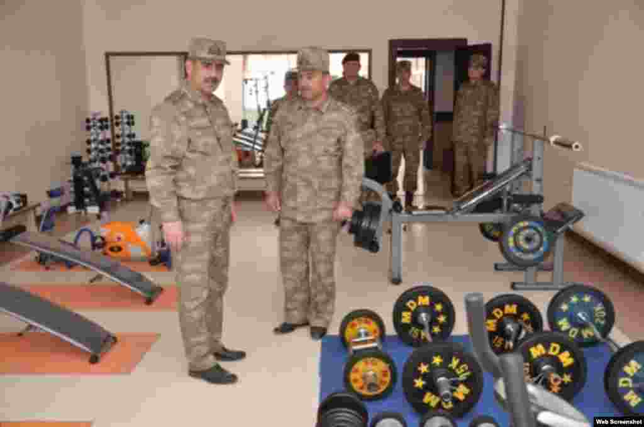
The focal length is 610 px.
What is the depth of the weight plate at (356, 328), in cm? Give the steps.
Edges: (339, 331), (385, 331)
Physical size ~ 26.9 cm
Apparent size = 385 - 339 = 46 px
Distance from the camera = focal length * physical size / apparent size = 610 * 26.9 / 46 = 356.7 cm
